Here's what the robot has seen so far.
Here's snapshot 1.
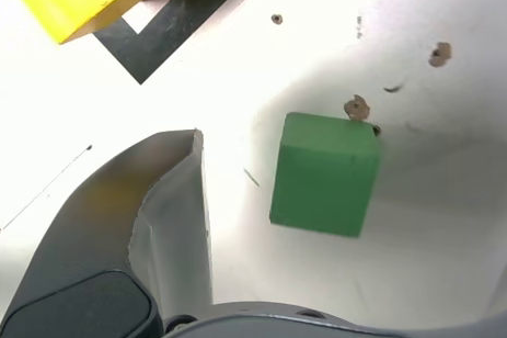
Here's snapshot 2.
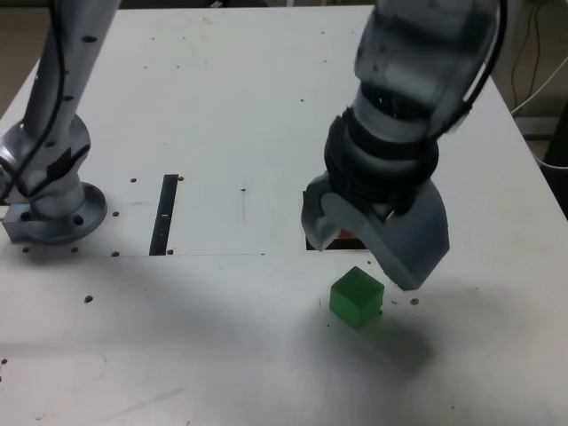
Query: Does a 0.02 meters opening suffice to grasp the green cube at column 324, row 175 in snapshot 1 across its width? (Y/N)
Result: N.
